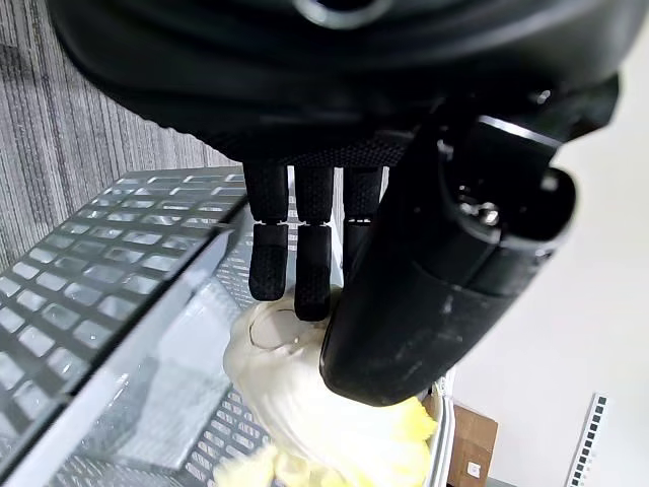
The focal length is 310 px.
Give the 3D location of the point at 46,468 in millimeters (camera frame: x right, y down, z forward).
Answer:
(-116, 82, 116)

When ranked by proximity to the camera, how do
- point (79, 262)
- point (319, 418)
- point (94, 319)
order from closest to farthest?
1. point (319, 418)
2. point (94, 319)
3. point (79, 262)

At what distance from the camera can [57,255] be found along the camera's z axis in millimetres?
221

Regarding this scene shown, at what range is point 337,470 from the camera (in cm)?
13.8

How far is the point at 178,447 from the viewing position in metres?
0.401

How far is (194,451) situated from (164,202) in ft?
1.159

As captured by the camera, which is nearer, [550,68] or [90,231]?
[550,68]

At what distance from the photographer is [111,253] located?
204 mm

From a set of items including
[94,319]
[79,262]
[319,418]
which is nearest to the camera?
[319,418]

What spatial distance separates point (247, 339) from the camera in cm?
13.8

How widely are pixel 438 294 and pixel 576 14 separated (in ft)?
0.156

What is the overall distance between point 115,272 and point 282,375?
5.34 inches

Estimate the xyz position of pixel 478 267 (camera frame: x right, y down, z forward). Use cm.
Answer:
(2.3, 0.2, 5.1)

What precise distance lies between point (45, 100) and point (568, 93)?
76.3 cm

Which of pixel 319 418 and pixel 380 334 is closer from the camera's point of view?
pixel 380 334

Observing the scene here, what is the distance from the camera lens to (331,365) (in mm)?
86

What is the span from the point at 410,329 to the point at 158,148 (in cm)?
79.5

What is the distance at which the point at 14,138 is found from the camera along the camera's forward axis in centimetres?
49.4

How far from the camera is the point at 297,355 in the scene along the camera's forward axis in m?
0.126

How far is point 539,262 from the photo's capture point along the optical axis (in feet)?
0.164

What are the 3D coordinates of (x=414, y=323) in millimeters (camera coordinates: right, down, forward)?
(15, 13, 63)

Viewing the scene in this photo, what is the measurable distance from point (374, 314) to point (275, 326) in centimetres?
8.1

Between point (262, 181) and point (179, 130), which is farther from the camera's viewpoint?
point (262, 181)
